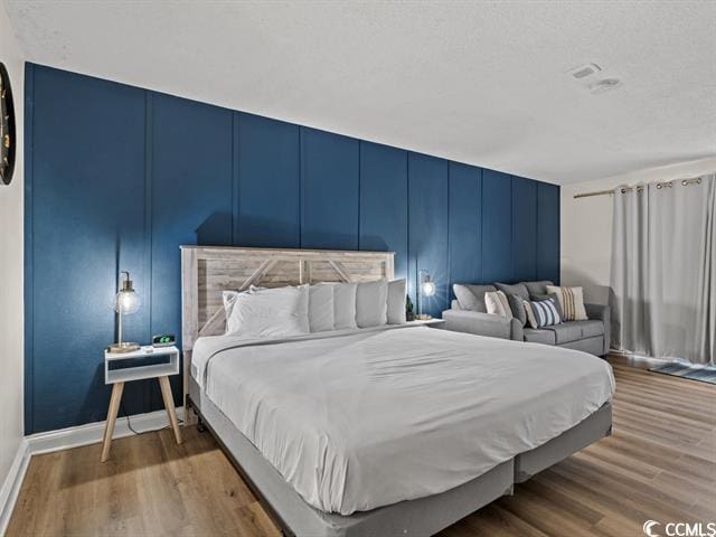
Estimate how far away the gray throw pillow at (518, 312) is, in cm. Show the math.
Endpoints: (513, 294), (523, 326)
Physical size ≈ 41.1 cm
Size in pixels = √((523 - 513)² + (326 - 294)²) = 34 px
Focal length ≈ 390 px
Depth = focal length × physical size / size in pixels = 390 × 41.1 / 34 = 471.4 cm
